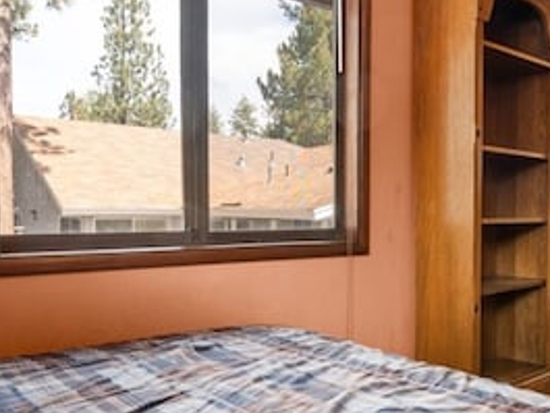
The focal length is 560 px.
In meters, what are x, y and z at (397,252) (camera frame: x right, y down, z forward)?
(0.51, 0.19, 2.25)

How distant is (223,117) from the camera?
194 centimetres

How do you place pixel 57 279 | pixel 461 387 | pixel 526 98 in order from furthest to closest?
1. pixel 526 98
2. pixel 57 279
3. pixel 461 387

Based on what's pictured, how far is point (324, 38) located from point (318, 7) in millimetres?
117

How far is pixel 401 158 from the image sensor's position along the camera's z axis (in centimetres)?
225

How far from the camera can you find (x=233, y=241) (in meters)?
1.92

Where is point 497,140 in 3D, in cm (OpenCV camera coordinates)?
(106, -31, 255)

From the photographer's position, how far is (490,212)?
2.56m

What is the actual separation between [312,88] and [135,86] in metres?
0.68

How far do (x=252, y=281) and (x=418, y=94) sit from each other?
3.38 ft

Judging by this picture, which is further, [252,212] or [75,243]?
[252,212]

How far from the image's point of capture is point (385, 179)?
2.21 metres

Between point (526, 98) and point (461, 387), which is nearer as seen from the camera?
point (461, 387)

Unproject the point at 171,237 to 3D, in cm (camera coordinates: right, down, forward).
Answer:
(-31, 10, 180)

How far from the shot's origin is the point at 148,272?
172 cm

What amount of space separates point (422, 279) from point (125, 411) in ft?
4.89

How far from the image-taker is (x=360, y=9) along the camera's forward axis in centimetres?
215

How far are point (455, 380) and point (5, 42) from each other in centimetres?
141

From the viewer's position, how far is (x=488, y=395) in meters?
0.98

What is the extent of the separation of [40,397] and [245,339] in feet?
1.81

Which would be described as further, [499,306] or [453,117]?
[499,306]

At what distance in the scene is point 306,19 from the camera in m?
2.15

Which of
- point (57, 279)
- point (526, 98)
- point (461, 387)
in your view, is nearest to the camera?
point (461, 387)
